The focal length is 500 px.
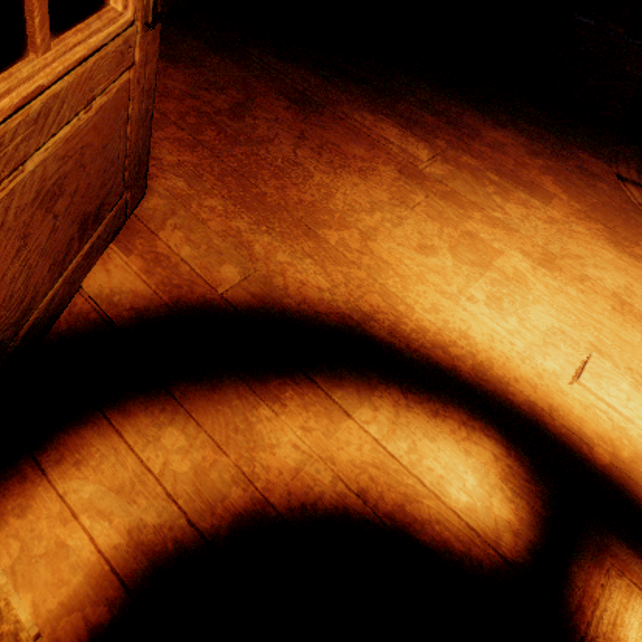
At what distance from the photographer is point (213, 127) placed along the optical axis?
9.97ft

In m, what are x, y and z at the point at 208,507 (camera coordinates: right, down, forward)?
(-0.38, 0.60, 1.67)

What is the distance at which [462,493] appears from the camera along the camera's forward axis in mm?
2035

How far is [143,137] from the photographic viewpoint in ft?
6.86

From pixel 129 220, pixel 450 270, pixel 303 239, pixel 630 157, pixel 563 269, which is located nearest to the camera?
pixel 129 220

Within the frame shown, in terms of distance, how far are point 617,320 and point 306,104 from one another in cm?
244

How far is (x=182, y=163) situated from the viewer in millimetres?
2716

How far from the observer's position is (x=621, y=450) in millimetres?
2440

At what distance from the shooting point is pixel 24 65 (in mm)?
1081

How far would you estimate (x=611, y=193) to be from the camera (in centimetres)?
414

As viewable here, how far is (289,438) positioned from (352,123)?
8.53ft

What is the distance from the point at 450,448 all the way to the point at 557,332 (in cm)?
109

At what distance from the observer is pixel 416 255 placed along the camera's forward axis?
2.86 metres

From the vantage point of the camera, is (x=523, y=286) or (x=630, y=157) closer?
(x=523, y=286)

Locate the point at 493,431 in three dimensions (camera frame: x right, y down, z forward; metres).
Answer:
(0.70, 0.44, 2.27)

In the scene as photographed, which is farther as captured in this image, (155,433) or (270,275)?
(270,275)

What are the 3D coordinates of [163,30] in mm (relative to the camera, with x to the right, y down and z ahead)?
(-1297, -2406, 3714)

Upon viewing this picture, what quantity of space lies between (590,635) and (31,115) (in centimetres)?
229

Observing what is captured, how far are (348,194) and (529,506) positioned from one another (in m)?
1.84

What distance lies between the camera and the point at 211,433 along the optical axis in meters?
1.82

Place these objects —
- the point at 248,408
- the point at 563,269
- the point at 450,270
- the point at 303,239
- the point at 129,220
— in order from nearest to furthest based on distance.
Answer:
the point at 248,408
the point at 129,220
the point at 303,239
the point at 450,270
the point at 563,269

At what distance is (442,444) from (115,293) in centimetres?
147

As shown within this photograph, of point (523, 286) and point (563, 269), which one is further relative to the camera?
point (563, 269)
